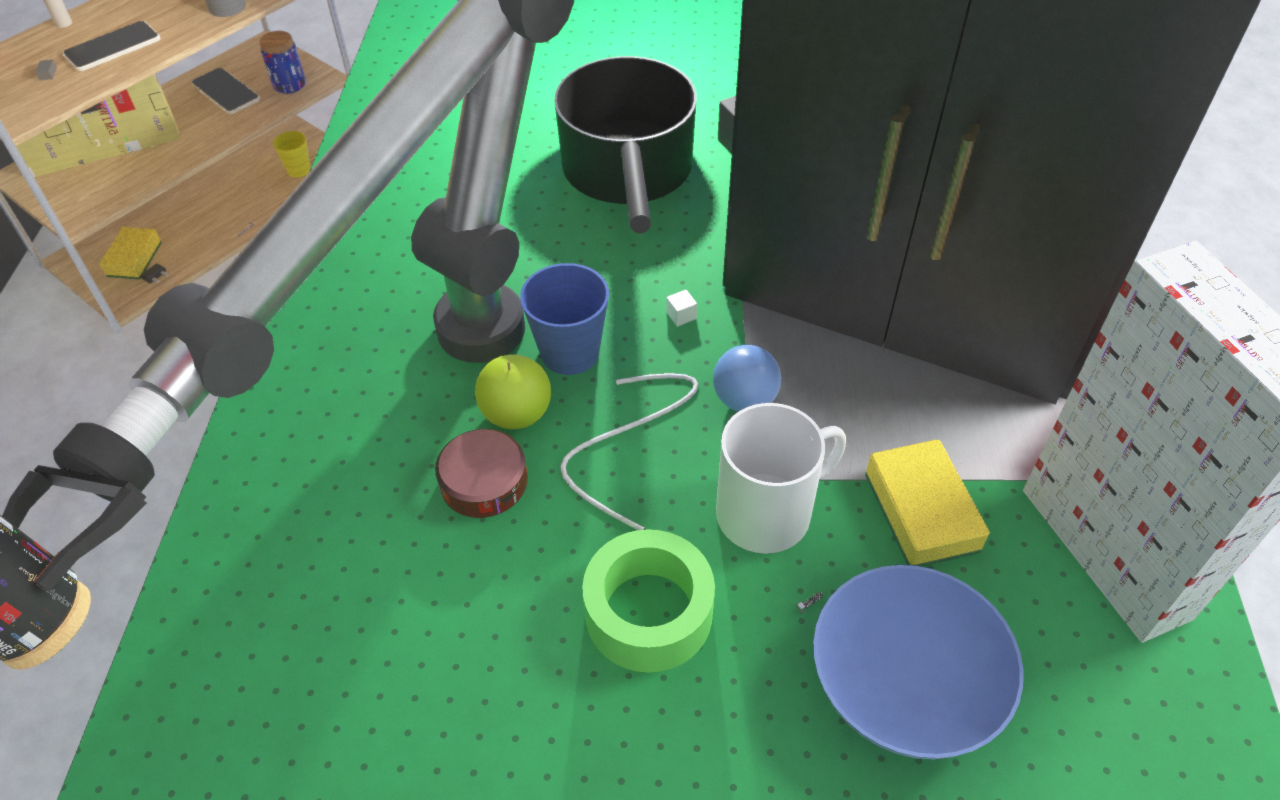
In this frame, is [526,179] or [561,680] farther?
[526,179]

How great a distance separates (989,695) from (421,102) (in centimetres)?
68.3

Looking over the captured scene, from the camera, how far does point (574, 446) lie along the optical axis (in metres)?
1.042

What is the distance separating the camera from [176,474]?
1.818 meters

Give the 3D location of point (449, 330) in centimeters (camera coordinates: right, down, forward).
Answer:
(-19.9, -7.3, 109.5)

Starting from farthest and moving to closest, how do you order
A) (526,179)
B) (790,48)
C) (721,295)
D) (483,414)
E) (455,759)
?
(526,179), (721,295), (483,414), (790,48), (455,759)

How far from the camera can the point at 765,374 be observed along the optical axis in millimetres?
1017

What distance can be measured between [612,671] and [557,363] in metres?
0.337

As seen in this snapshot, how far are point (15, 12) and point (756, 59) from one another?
8.644 feet

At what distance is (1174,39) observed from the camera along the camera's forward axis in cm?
75.8

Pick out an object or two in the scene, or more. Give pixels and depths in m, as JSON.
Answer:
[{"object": "pot", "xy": [626, 113], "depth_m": 1.362}, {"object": "sponge", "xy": [926, 503], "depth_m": 0.951}]

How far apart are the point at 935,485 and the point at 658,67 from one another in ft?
2.115

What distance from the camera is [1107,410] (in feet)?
2.779

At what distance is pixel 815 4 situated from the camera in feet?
2.835

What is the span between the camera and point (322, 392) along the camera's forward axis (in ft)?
3.574

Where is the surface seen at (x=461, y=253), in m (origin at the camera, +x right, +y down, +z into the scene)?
(-0.171, -0.140, 1.002)

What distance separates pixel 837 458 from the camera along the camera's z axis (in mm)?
969

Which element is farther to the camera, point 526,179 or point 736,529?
point 526,179
